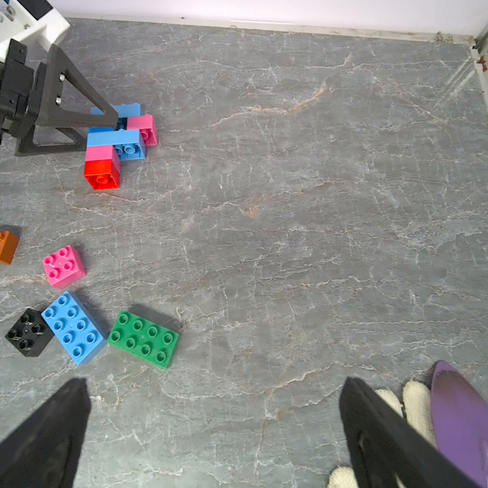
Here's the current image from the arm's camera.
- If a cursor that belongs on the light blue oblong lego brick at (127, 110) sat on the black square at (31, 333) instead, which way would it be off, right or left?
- left
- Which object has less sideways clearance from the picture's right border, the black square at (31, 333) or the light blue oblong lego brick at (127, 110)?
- the light blue oblong lego brick
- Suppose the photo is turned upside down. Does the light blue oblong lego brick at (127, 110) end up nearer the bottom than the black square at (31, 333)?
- yes
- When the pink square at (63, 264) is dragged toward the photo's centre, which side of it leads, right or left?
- right
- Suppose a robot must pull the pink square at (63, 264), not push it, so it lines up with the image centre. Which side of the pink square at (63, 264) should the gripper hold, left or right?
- right
